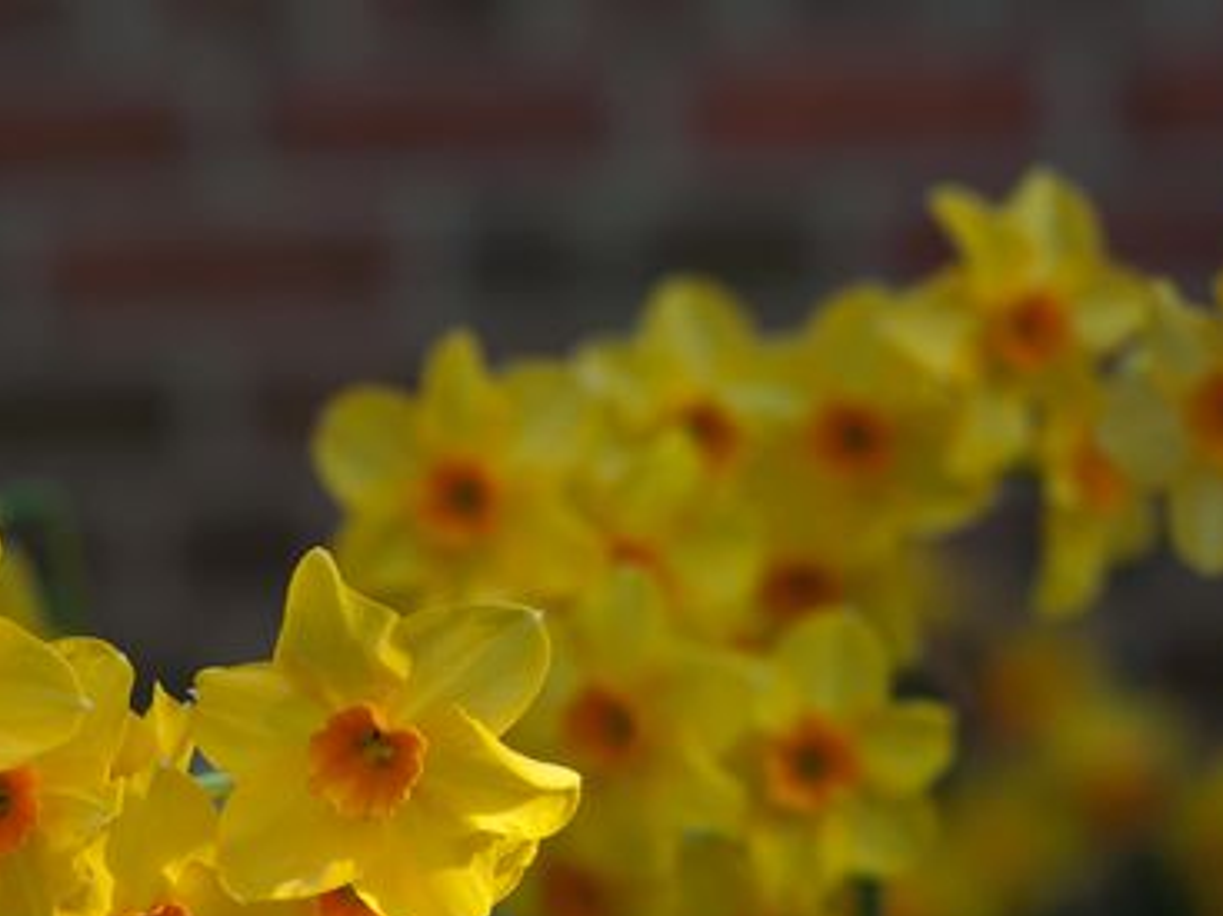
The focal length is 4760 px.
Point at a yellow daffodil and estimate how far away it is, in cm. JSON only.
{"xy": [381, 757], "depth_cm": 50.7}
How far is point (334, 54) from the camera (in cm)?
106.8
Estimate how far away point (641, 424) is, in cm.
66.1
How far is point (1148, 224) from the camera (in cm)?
106.9
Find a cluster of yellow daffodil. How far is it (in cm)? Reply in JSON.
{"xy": [128, 821], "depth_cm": 50.6}
